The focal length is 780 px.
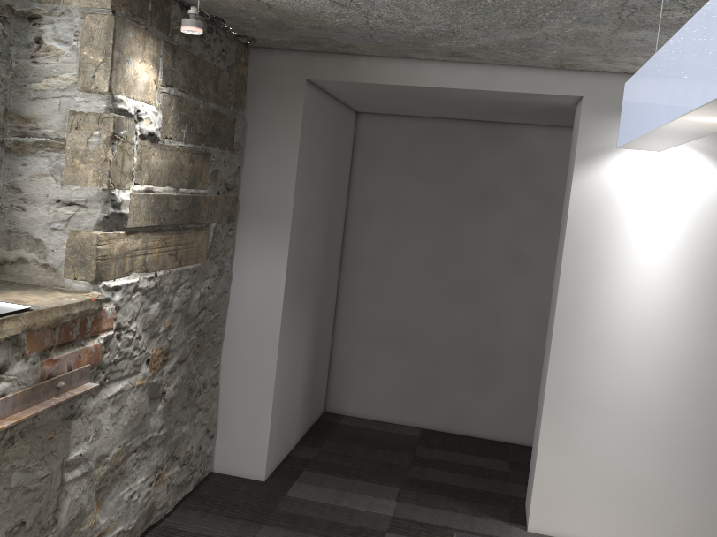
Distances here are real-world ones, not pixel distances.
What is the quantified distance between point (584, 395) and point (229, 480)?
1770mm

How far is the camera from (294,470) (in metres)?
4.17

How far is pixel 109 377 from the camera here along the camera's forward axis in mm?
2751

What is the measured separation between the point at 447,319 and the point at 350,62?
201cm

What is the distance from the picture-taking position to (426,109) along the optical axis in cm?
459

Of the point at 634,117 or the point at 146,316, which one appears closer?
the point at 634,117

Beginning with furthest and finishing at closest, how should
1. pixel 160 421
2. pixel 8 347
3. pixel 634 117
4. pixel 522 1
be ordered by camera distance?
pixel 160 421, pixel 522 1, pixel 8 347, pixel 634 117

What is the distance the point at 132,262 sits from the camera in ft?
9.22

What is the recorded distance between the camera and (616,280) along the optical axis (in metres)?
3.59

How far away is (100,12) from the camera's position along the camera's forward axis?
2484mm

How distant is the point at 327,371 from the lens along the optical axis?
524 centimetres

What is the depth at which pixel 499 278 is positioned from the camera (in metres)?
5.03

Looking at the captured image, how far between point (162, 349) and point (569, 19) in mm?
1977

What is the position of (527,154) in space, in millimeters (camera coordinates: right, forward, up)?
(1059, 4939, 720)

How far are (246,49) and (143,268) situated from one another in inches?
52.7

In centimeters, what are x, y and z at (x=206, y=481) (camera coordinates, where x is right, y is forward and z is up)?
(-75, 388, -105)

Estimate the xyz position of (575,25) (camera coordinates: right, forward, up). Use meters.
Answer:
(0.75, 2.69, 0.84)

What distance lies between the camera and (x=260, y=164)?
3.84 metres

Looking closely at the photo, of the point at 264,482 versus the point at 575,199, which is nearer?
the point at 575,199

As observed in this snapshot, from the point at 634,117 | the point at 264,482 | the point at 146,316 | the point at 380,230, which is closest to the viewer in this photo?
the point at 634,117

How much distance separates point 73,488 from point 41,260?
76 centimetres

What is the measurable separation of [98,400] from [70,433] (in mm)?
186

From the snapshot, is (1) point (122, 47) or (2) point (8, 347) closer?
(2) point (8, 347)
